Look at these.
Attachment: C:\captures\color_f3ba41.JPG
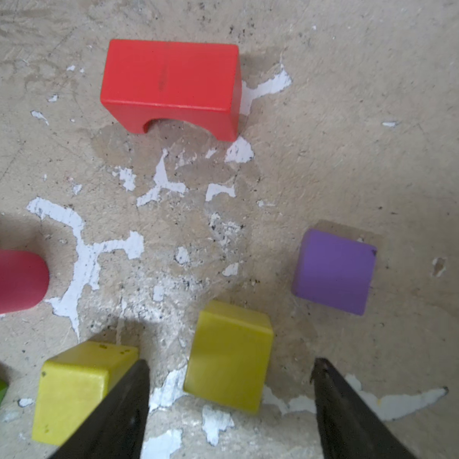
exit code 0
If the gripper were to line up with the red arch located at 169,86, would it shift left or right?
left
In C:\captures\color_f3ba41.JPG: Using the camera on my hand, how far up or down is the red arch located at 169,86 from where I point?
up by 88 millimeters
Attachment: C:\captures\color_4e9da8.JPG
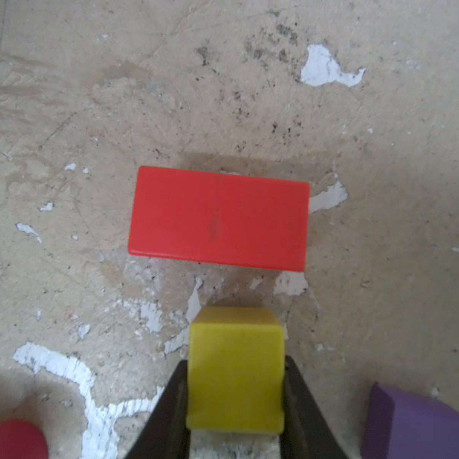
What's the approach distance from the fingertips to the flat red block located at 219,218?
around 18 millimeters
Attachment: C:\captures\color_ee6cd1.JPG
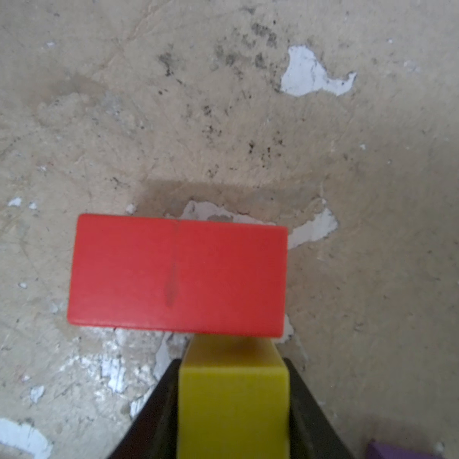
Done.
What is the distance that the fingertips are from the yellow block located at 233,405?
around 26 millimeters
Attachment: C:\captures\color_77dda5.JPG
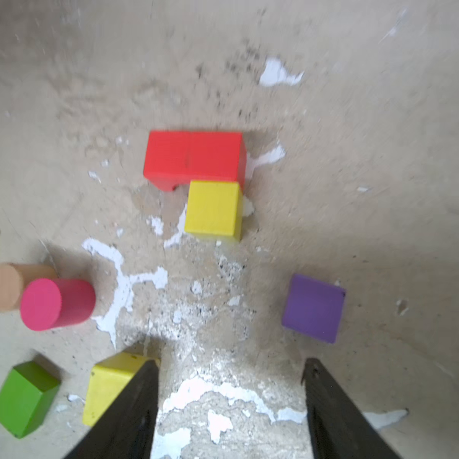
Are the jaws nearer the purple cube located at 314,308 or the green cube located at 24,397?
the purple cube
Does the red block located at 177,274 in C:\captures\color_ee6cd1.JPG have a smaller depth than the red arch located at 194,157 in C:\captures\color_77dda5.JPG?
yes
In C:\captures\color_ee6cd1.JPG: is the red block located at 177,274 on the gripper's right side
no
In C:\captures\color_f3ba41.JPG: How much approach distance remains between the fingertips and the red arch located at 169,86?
around 66 millimeters
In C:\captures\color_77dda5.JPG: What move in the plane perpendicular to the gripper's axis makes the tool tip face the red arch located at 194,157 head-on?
left by 20 millimeters, up by 52 millimeters
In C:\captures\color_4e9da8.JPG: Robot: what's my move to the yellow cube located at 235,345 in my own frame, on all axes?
right by 3 millimeters, up by 19 millimeters, back by 4 millimeters
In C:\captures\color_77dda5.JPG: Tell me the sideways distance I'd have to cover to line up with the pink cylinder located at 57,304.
left by 102 millimeters
